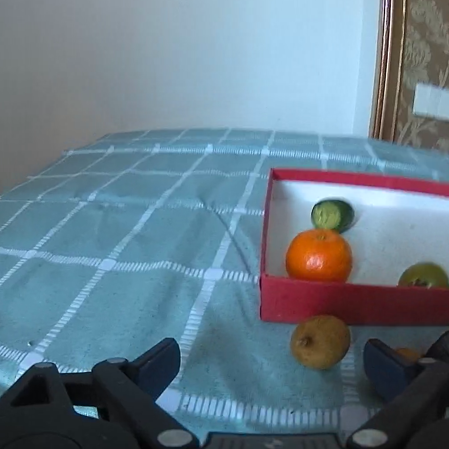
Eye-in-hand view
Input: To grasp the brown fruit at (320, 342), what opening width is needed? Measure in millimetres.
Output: 30 millimetres
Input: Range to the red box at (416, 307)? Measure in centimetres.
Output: 18.3 centimetres
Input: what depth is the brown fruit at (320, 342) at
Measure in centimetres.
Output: 15.8 centimetres
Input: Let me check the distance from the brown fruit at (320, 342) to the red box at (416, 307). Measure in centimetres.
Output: 6.8 centimetres
